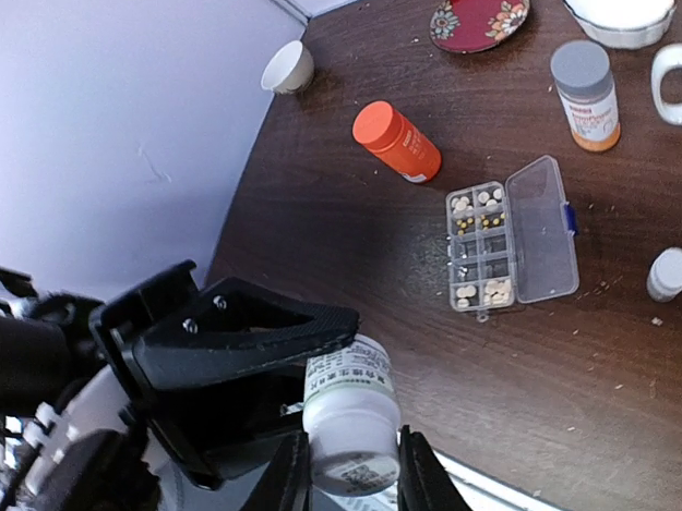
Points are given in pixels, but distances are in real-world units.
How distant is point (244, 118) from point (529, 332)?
0.72 metres

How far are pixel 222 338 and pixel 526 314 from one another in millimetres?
290

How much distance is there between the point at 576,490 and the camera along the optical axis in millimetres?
232

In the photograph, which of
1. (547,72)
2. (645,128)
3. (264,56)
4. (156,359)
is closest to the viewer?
(156,359)

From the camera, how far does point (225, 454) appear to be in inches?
5.11

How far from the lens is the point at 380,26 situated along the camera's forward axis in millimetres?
581

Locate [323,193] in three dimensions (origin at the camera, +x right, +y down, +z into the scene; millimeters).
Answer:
(-26, -94, 553)

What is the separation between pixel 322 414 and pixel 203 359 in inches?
1.94

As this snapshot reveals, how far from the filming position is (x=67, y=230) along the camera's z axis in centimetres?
56.7

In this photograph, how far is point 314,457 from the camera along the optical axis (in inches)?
3.27

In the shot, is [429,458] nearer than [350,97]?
Yes

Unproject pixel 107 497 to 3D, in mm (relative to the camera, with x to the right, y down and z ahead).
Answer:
(-73, 75, 82)

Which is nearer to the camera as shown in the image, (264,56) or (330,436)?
(330,436)

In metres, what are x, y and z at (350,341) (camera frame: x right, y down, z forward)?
(0.003, 0.028, 0.118)

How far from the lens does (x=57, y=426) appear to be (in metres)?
0.10

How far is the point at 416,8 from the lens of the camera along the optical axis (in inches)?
20.93

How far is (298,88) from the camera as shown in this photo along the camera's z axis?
66.0cm

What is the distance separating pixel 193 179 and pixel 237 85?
0.23 m

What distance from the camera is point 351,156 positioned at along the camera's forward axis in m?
0.53

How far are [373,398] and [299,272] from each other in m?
0.45

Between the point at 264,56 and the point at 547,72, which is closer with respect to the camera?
the point at 547,72

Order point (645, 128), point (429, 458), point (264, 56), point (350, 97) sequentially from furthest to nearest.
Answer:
point (264, 56) > point (350, 97) > point (645, 128) > point (429, 458)

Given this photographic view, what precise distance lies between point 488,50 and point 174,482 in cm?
97.6
